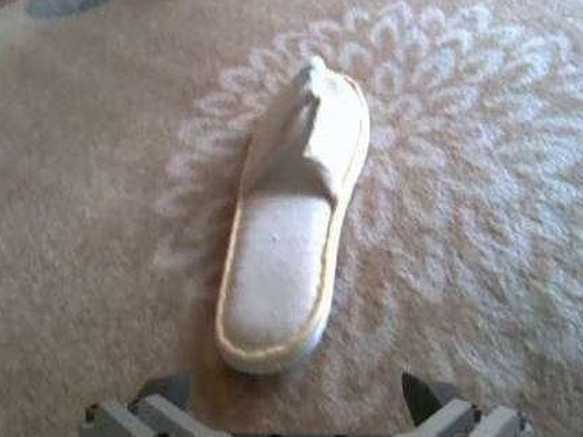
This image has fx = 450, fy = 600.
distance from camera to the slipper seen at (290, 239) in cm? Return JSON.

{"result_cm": 33.5}

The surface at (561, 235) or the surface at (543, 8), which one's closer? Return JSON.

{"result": "surface at (561, 235)"}

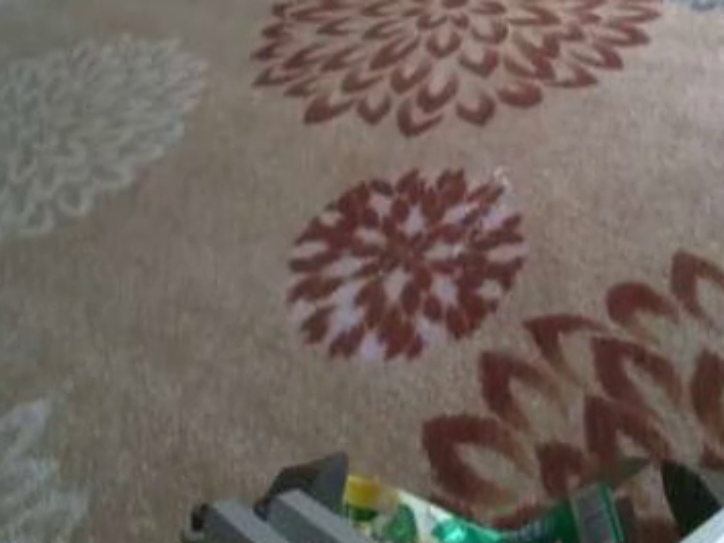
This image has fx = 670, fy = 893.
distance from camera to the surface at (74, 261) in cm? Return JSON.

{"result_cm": 68.8}

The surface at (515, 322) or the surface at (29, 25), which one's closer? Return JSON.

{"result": "surface at (515, 322)"}

